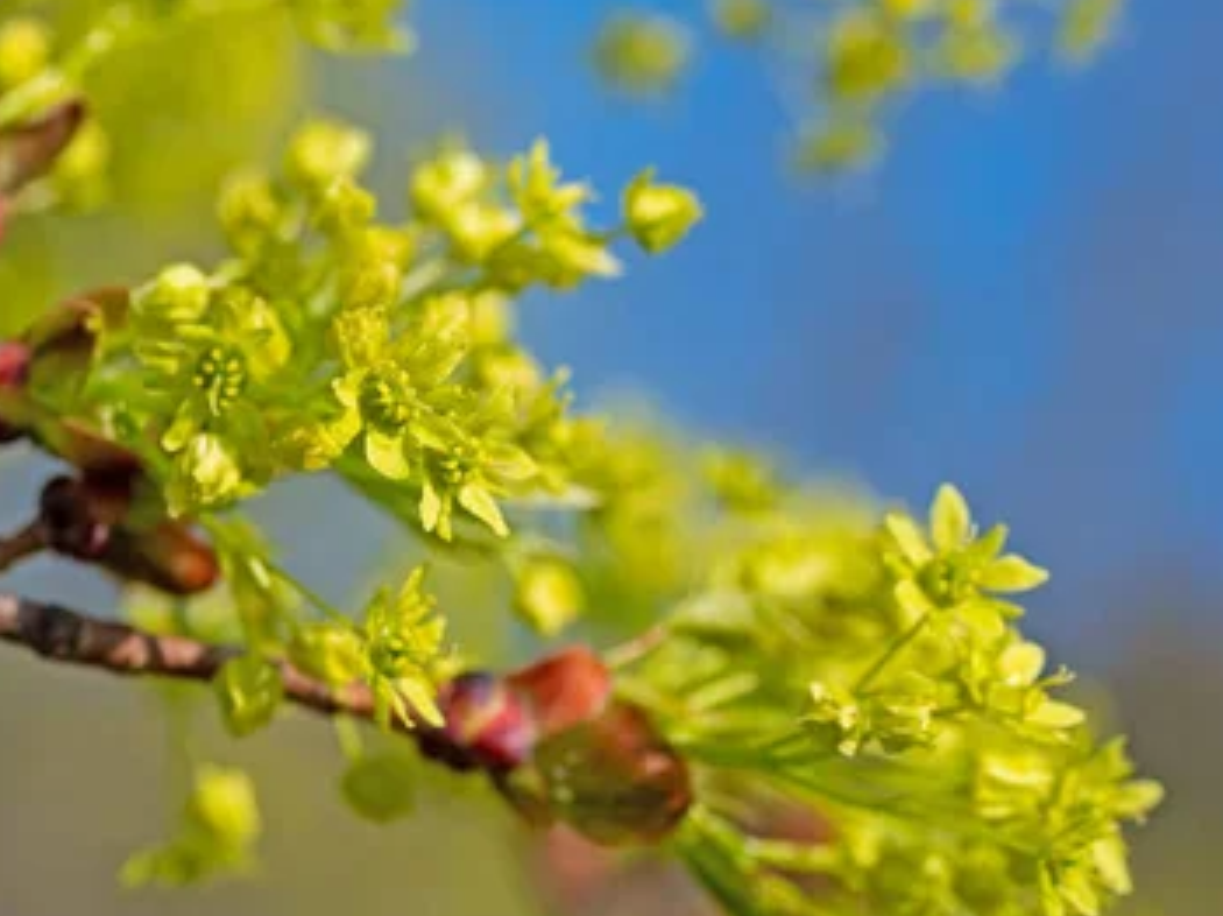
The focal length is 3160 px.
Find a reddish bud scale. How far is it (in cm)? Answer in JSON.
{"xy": [564, 749], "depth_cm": 17.7}
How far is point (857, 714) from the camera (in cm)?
16.5
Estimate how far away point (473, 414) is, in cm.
16.1
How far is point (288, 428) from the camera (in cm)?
16.3
